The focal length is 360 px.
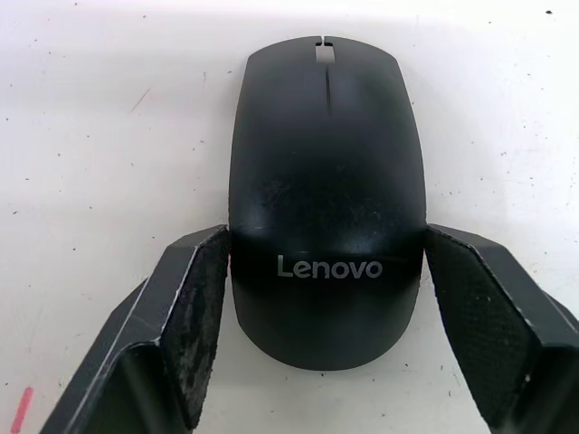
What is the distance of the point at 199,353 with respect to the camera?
71 mm

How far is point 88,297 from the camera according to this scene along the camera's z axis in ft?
0.35

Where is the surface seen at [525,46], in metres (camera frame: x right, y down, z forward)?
(0.102, -0.071, 0.148)

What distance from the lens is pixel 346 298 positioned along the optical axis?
0.09 meters

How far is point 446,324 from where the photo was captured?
3.39 inches

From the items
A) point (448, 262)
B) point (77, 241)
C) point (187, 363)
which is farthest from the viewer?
point (77, 241)

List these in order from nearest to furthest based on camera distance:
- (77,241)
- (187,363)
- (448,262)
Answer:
(187,363) → (448,262) → (77,241)

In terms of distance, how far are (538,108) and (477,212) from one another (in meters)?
0.06

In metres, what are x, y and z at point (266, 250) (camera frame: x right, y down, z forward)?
(-0.005, 0.009, 0.091)

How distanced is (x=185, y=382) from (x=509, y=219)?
113 mm

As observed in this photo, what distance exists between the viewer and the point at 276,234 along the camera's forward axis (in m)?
0.09

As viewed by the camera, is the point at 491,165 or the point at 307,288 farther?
the point at 491,165

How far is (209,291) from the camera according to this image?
8.2cm

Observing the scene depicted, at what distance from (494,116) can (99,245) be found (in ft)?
0.49

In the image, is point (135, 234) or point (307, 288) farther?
point (135, 234)

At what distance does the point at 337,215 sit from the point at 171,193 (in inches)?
2.38

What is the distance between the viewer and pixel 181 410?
0.06 m

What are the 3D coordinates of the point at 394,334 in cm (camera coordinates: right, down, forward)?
(3.0, 3.4, 9.6)

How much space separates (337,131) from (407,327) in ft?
0.20

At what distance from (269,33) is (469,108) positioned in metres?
0.09

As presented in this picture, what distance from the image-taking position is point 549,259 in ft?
0.37

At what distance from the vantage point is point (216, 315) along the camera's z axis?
8.8cm

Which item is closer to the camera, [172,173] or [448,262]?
[448,262]
